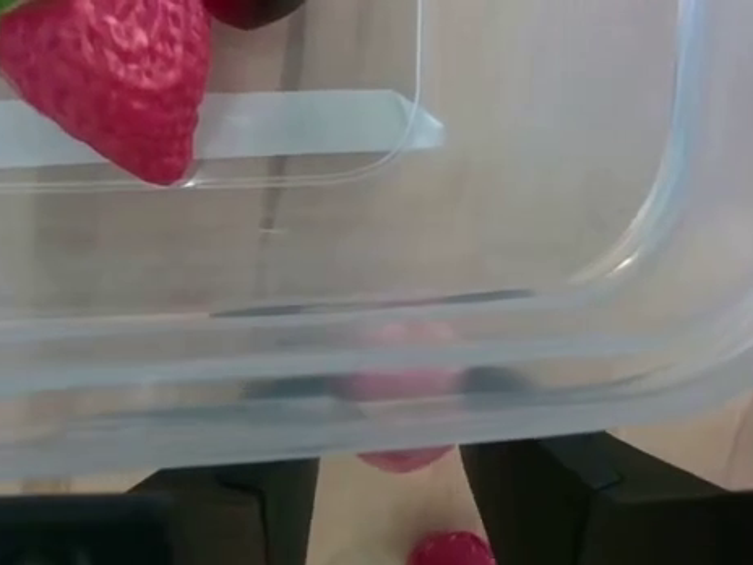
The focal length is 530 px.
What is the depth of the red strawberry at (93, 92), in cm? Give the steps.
Real span ≈ 2.7 cm
Endpoints: (17, 92), (203, 92)
Span in pixels = 203 - 17 = 186 px
Depth = focal length × real span / span in pixels = 530 × 2.7 / 186 = 7.7 cm
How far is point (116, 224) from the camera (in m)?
0.104
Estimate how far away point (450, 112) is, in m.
0.108
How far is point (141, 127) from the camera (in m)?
0.080
